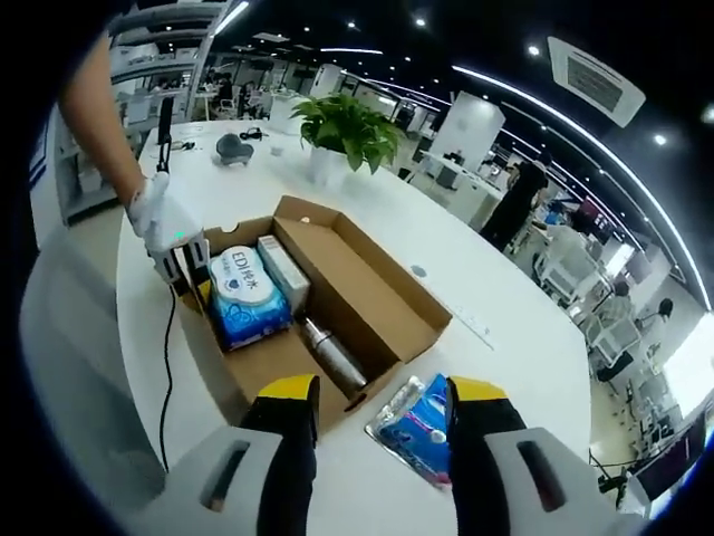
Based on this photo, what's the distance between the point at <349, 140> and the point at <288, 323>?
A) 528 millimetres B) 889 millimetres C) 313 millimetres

A)

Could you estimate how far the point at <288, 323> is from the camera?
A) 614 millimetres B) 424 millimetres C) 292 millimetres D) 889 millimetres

C)

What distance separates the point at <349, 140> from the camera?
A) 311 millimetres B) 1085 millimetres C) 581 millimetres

C)

